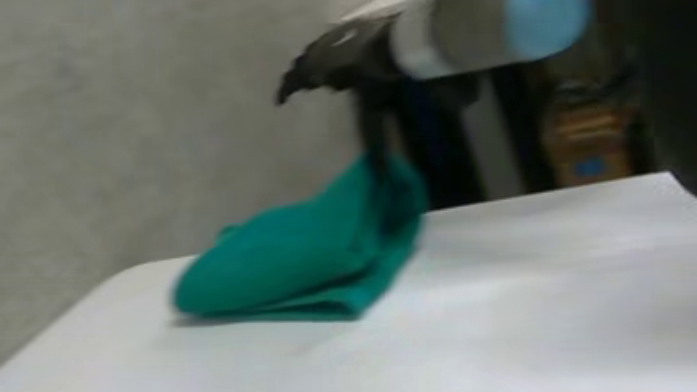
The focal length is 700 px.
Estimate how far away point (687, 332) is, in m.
0.42
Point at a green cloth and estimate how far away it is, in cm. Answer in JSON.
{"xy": [303, 252], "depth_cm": 60.5}
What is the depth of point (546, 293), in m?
0.52
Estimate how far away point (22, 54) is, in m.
0.88
